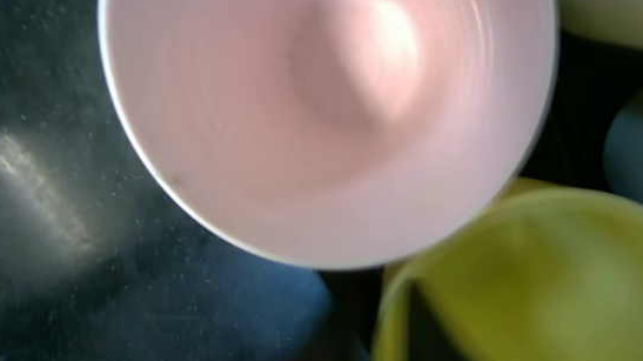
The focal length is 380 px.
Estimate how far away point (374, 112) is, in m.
0.138
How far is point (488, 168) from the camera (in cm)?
7.3
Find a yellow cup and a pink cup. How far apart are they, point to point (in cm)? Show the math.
Yellow cup: at (569, 289), depth ≈ 13.7 cm
Pink cup: at (330, 95), depth ≈ 13.7 cm
Difference in the image plane ≈ 11.1 cm
Depth difference = 13.7 - 13.7 = 0.0 cm
Total distance = √(difference in the image plane² + depth difference²) = √(11.1² + 0.0²) = 11.1 cm
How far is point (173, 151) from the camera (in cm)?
7.0
